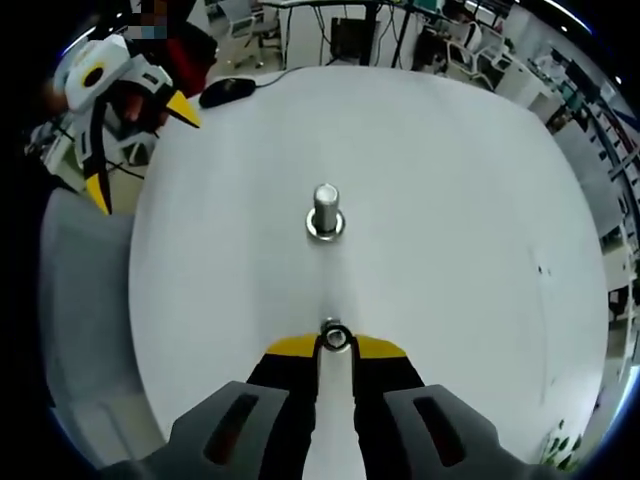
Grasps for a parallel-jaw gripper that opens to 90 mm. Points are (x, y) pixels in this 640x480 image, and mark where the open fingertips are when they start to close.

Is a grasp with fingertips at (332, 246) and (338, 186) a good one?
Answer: Yes

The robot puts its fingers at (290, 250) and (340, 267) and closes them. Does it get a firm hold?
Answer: No

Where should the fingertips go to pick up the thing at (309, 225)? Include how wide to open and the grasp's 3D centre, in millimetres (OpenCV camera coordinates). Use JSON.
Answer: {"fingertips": [[301, 214], [350, 215]], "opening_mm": 40, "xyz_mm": [-1, -25, 176]}

